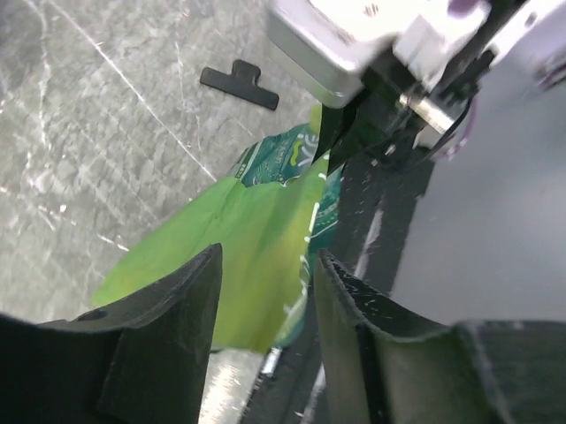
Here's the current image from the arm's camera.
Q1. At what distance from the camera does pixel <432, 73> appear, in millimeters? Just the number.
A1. 113

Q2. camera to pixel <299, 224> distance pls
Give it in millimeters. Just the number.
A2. 206

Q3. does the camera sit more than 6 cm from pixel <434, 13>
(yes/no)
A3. Yes.

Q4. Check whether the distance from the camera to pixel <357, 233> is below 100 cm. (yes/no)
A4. Yes.

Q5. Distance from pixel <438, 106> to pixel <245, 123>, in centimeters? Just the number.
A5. 30.3

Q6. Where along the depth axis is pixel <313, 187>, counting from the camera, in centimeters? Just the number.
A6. 22.2

